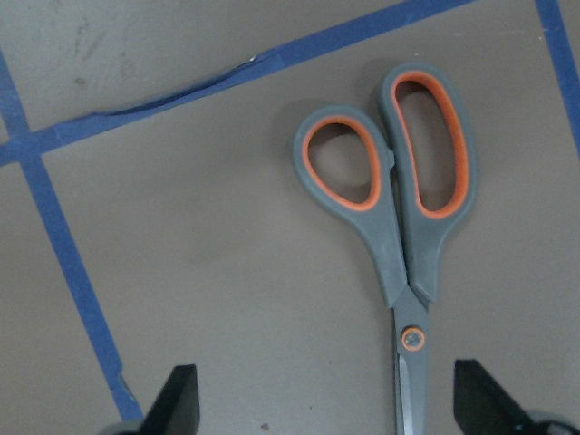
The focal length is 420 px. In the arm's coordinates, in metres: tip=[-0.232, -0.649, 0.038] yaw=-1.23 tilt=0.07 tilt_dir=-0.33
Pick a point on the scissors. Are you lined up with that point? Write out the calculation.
Scissors: pixel (399, 246)
Going straight down, the gripper lands at: (314, 340)
Gap right in the image ≈ 0.037 m
Gap up in the image ≈ 0.044 m
Image right, in the arm's axes = (cos(yaw), sin(yaw)) = (cos(-1.23), sin(-1.23)) = (0.334, -0.942)
Image up, in the arm's axes = (-sin(yaw), cos(yaw)) = (0.942, 0.334)
Move = gap right × image right + gap up × image up = 0.037 × (0.334, -0.942) + 0.044 × (0.942, 0.334) = (0.054, -0.020) m
Target = tip + move = (-0.232, -0.649) + (0.054, -0.020) = (-0.178, -0.669) m
Length of the move = √(0.054² + (-0.020)²) = 0.058 m
Lined up (within 0.02 m)? 0.058 ≥ 0.02, so no
